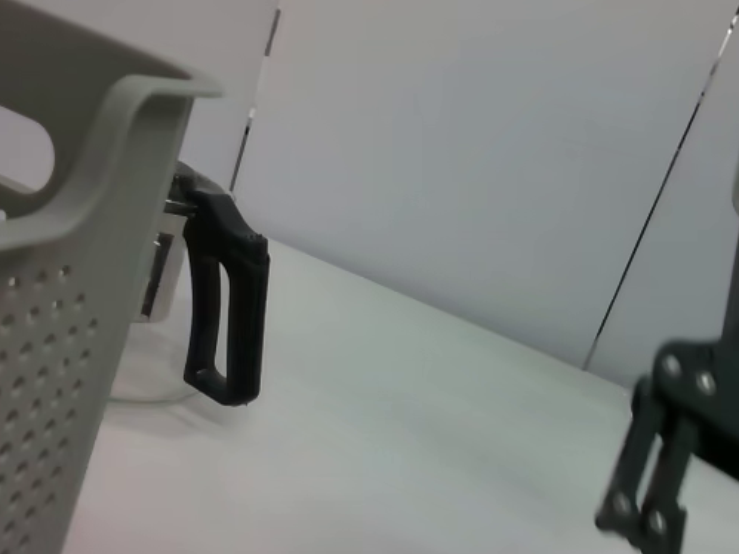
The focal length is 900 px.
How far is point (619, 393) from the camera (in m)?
0.81
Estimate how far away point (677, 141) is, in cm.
78.9
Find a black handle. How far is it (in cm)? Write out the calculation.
Location: (218, 237)
Opposite edges: (226, 196), (226, 405)
Span in the image = 405 - 196 = 209 px
Actual span: about 10.7 cm
Depth = focal length * actual span / span in the image = 900 * 10.7 / 209 = 46.1 cm
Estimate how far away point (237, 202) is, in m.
0.89
